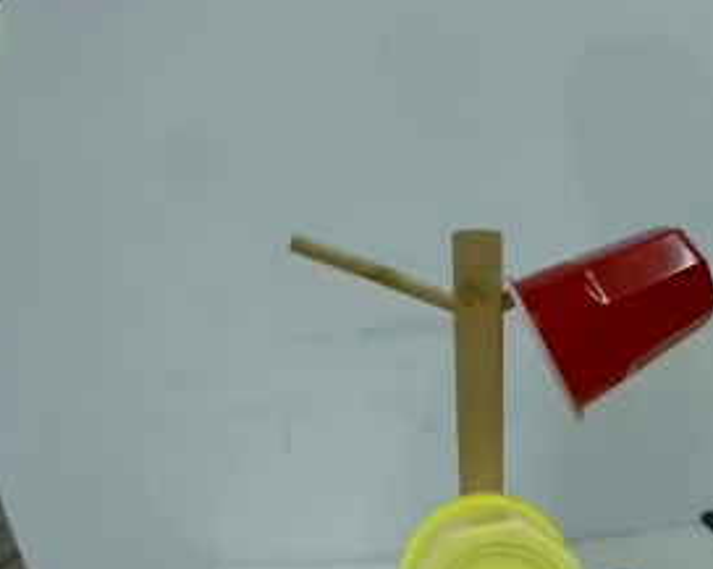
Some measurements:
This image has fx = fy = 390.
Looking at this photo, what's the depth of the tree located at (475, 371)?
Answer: 15.5 centimeters
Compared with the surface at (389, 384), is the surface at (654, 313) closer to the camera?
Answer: yes
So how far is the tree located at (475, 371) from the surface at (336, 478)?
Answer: 34.3 centimeters
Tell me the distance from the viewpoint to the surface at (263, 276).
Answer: 46.2 centimeters
